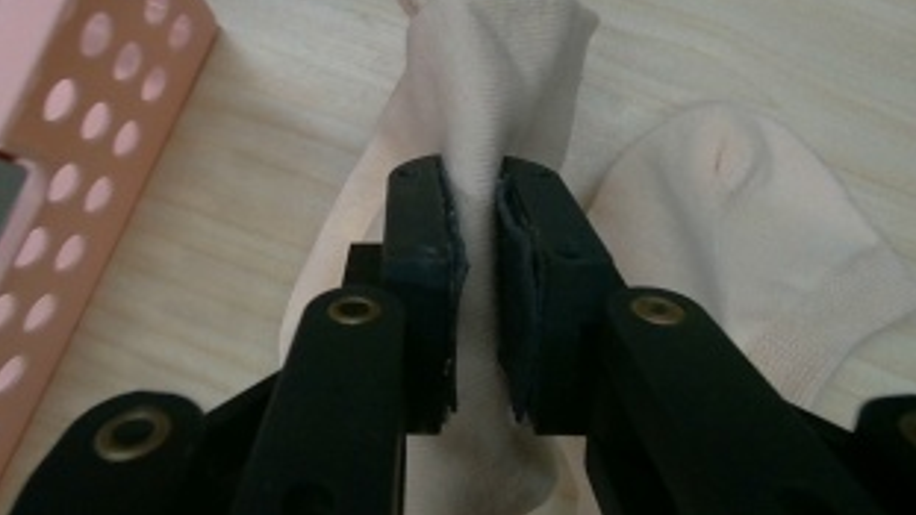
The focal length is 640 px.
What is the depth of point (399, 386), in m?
0.06
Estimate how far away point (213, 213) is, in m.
0.17
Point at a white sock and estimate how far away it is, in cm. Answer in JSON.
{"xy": [502, 27], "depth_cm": 11.0}
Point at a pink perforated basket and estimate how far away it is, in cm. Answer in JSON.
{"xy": [98, 7], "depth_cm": 12.5}
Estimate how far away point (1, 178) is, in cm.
9.8
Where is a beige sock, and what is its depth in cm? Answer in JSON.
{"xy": [731, 225], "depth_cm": 16.8}
